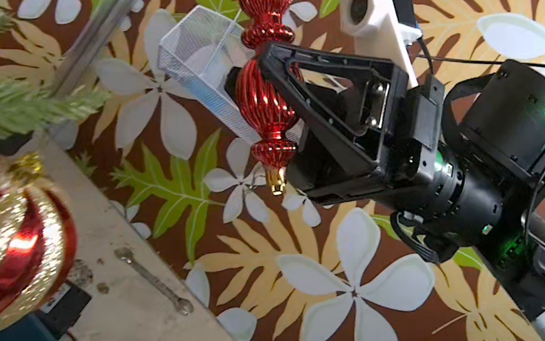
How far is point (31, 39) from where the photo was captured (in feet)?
2.545

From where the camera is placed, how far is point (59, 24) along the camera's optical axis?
791 mm

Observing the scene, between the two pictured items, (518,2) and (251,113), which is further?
(518,2)

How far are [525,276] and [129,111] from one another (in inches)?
29.94

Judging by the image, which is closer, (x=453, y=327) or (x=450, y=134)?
(x=450, y=134)

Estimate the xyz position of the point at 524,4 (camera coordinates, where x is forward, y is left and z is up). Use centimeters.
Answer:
(59.1, -38.7, 24.0)

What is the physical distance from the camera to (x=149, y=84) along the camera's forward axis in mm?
843

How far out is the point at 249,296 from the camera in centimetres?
79.9

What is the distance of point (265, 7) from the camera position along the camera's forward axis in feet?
0.740

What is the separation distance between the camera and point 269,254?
0.779 m

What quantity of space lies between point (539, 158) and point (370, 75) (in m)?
0.133

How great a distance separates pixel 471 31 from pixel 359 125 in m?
0.512

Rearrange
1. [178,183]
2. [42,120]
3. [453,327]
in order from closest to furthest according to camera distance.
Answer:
[42,120] → [453,327] → [178,183]

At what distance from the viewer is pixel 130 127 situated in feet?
2.838

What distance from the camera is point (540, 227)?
27.6 centimetres

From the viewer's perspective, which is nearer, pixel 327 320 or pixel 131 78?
pixel 327 320

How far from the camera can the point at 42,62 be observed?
82.7cm

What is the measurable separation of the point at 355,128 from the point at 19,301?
171mm

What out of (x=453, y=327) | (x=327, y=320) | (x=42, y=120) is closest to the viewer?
(x=42, y=120)

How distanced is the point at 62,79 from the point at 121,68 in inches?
4.39

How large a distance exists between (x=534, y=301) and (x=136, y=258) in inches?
24.00

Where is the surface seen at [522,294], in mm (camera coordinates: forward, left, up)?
(282, -181, -84)

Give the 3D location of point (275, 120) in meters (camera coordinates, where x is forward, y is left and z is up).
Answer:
(0.222, -0.003, 0.025)
